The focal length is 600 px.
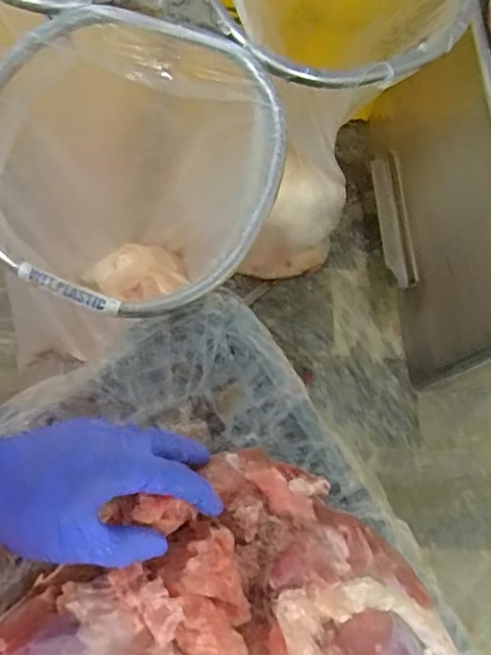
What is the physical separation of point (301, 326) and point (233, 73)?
0.810m

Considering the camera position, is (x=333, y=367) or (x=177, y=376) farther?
(x=333, y=367)

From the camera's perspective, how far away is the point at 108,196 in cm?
98.2

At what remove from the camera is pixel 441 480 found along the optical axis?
4.338 ft

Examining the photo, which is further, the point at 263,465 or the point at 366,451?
the point at 366,451

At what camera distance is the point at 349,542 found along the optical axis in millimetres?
443

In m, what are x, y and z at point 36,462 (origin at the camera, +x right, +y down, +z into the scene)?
(-0.130, 0.084, 0.370)

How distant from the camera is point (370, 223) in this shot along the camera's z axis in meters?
1.374

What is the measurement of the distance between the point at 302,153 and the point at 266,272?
35.8 centimetres

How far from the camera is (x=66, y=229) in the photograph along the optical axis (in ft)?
3.456

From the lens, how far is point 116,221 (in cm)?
105.6

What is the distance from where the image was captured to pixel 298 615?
0.415 m

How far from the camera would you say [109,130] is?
0.794 metres

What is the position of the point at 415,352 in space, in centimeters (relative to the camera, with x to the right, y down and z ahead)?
(29.5, 4.2, 108.3)

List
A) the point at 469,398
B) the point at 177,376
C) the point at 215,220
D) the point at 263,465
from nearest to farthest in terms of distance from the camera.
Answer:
the point at 263,465 < the point at 177,376 < the point at 215,220 < the point at 469,398

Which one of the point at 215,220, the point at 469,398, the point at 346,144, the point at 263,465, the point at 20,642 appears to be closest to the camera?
the point at 20,642

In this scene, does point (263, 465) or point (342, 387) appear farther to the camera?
point (342, 387)

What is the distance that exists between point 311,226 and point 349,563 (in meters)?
0.804

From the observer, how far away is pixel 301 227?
114.2cm

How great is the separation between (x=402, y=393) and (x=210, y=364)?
83.9 centimetres

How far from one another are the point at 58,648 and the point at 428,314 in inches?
32.43

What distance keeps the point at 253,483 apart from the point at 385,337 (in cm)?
98.3

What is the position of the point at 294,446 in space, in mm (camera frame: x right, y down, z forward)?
(45, 111, 578)
